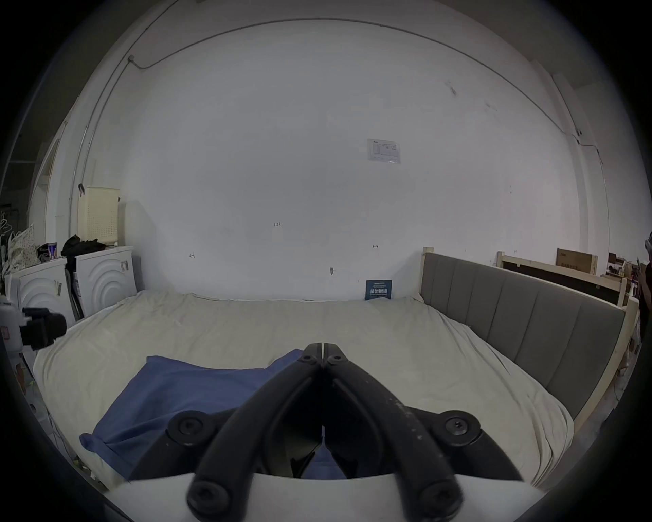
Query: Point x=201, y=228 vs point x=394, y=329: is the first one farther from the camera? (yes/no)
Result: Yes.
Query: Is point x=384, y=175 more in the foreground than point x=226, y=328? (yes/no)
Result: No.
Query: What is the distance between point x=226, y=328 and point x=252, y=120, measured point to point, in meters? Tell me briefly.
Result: The estimated distance from point x=252, y=120 to point x=226, y=328 is 1.279 meters.
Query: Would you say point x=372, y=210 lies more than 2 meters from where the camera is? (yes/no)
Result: No.
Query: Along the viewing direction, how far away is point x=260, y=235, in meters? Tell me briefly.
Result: From the lens, point x=260, y=235 is about 1.149 meters away.
